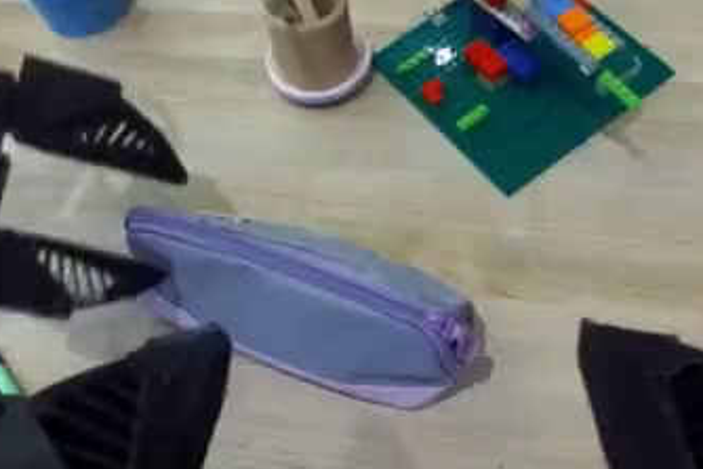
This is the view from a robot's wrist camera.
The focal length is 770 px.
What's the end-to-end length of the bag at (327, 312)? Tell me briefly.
close to 0.210 m

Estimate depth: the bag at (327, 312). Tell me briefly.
About 0.411 m from the camera.

